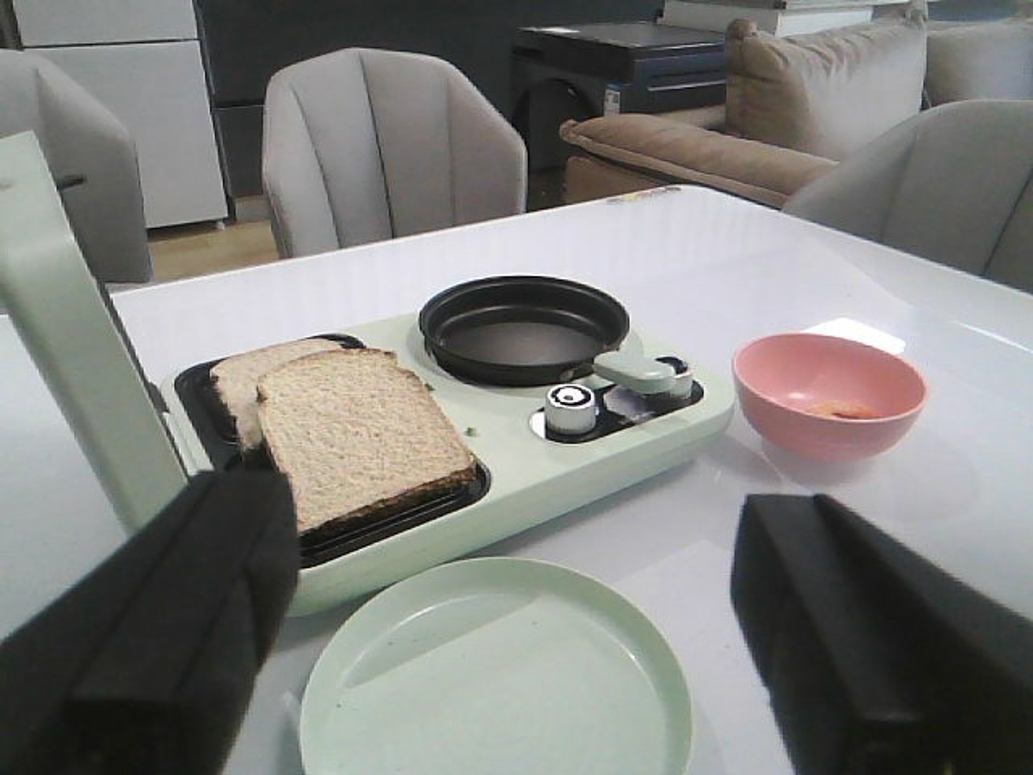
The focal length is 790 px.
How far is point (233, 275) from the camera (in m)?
0.888
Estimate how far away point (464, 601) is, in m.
0.448
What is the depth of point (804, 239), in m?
1.000
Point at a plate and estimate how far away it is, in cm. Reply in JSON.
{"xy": [501, 666], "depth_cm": 41.3}
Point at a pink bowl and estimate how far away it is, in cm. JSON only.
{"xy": [827, 396], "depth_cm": 62.9}
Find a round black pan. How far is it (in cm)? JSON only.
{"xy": [514, 331], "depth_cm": 64.6}
